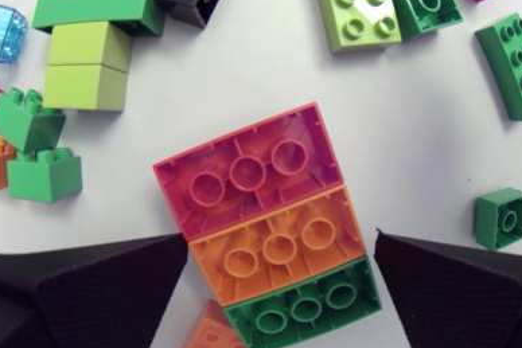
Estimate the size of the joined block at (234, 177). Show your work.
Real size ≈ 6.3 cm
Edge pixels: (168, 204), (329, 141)
Size in the image = √((329 - 168)² + (204 - 141)²) = 173 px
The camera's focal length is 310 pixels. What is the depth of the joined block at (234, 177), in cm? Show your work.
Depth = focal length · real size / size in the image = 310 · 6.3 / 173 = 11.3 cm
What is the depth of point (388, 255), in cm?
9.9
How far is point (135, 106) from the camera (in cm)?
14.0
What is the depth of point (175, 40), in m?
0.137
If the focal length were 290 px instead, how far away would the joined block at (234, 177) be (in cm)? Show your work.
Depth = focal length · real size / size in the image = 290 · 6.3 / 173 = 10.6 cm
